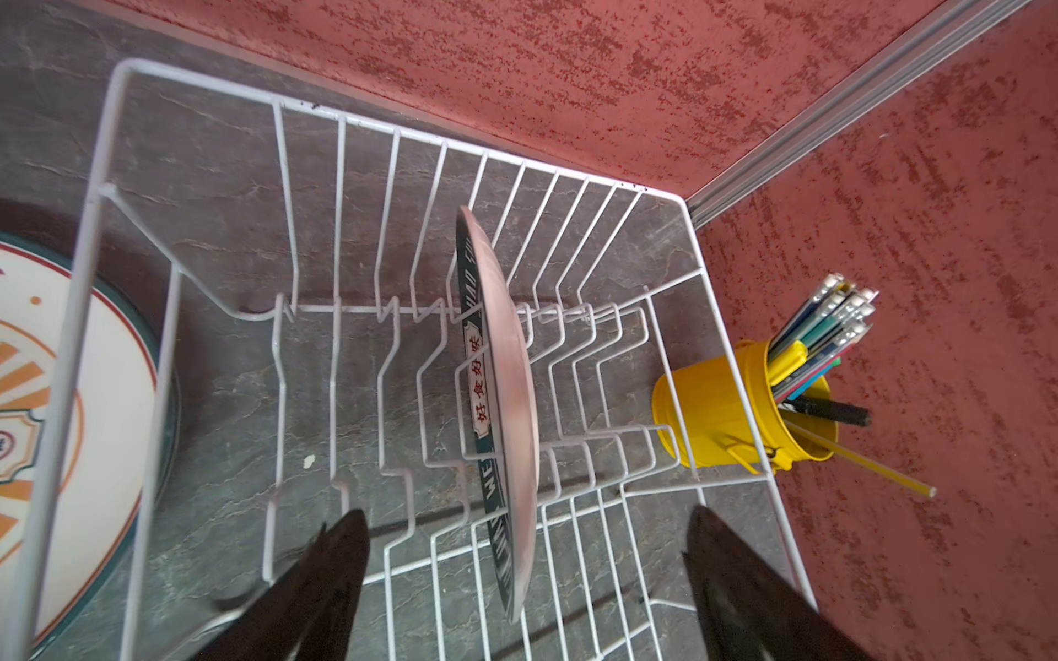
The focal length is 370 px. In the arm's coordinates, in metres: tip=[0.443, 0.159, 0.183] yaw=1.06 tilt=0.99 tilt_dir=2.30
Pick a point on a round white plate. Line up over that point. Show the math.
Round white plate: at (101, 487)
Spot straight below the gripper: (398, 520)
Gap right in the picture: about -0.136 m
Gap up in the picture: about 0.014 m
Picture right, in the arm's axes = (cos(yaw), sin(yaw)) = (cos(1.06), sin(1.06)) = (0.489, 0.872)
Picture up, in the arm's axes = (-sin(yaw), cos(yaw)) = (-0.872, 0.489)
Move = gap right * picture right + gap up * picture up = -0.136 * (0.489, 0.872) + 0.014 * (-0.872, 0.489) = (-0.079, -0.112) m
New position = tip + move = (0.443, 0.159) + (-0.079, -0.112) = (0.364, 0.047) m
Length of the move = sqrt((-0.079)^2 + (-0.112)^2) = 0.137 m
Already lined up (within 0.02 m)? 0.137 >= 0.02, so no
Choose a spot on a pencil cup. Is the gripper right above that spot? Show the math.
Pencil cup: at (711, 405)
Spot straight below the gripper: (398, 520)
Gap right in the picture: about 0.235 m
Gap up in the picture: about 0.079 m
Picture right, in the arm's axes = (cos(yaw), sin(yaw)) = (cos(1.06), sin(1.06)) = (0.489, 0.872)
Picture up, in the arm's axes = (-sin(yaw), cos(yaw)) = (-0.872, 0.489)
Move = gap right * picture right + gap up * picture up = 0.235 * (0.489, 0.872) + 0.079 * (-0.872, 0.489) = (0.046, 0.244) m
New position = tip + move = (0.443, 0.159) + (0.046, 0.244) = (0.489, 0.403) m
Length of the move = sqrt(0.046^2 + 0.244^2) = 0.248 m
Lined up (within 0.02 m)? 0.248 >= 0.02, so no
